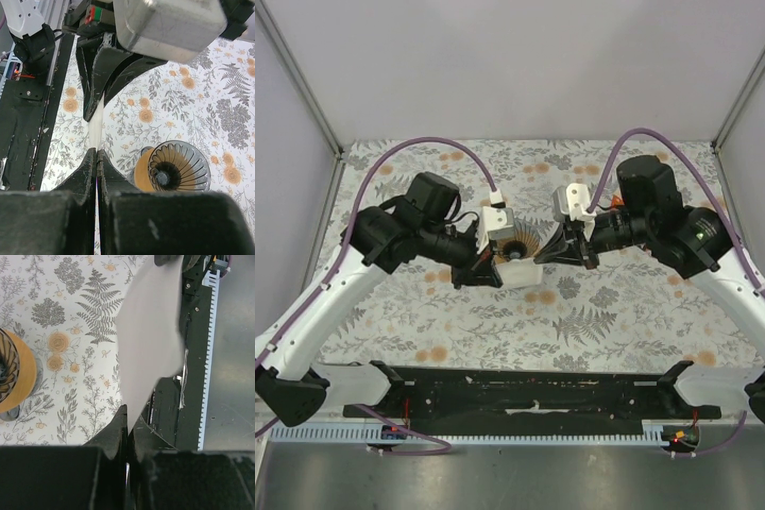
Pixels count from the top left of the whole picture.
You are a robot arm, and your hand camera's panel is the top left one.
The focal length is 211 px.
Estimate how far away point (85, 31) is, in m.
0.160
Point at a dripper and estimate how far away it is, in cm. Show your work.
Location: (176, 167)
Edge pixels: (136, 166), (208, 165)
Apparent size = sqrt((208 - 136)^2 + (166 - 165)^2) = 72 px
Physical size: about 12.6 cm
Distance from the camera = focal length * physical size / apparent size = 211 * 12.6 / 72 = 36.9 cm
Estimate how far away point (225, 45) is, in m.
0.698
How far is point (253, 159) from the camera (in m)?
0.556
